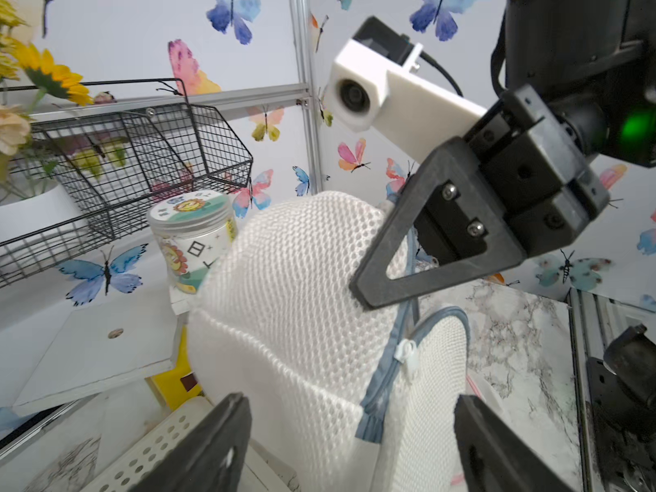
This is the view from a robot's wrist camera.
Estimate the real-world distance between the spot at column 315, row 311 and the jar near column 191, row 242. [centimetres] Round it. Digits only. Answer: 23
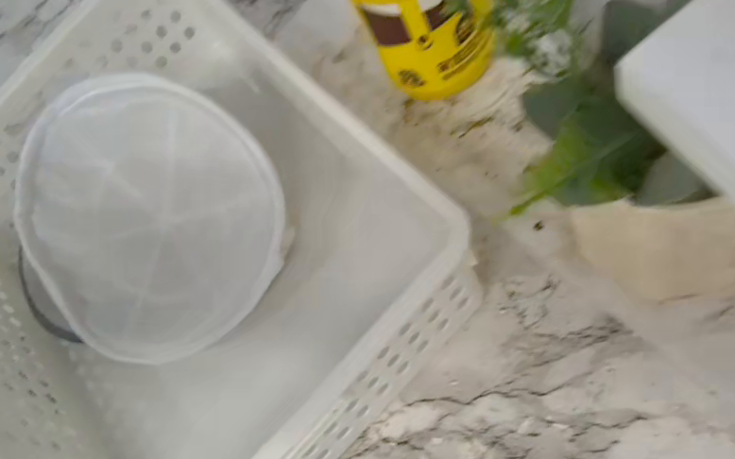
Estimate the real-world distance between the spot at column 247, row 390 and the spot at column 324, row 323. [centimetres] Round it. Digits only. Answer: 6
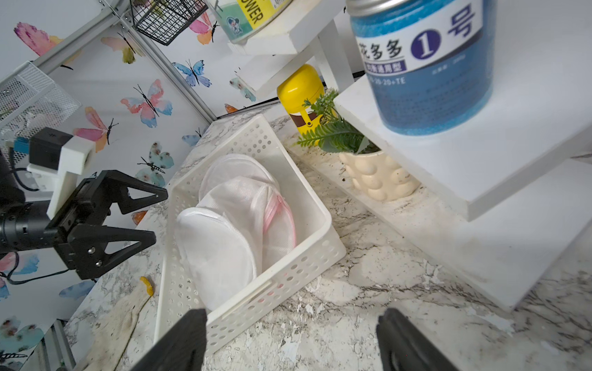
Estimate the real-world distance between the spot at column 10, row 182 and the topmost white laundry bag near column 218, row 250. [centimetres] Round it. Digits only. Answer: 24
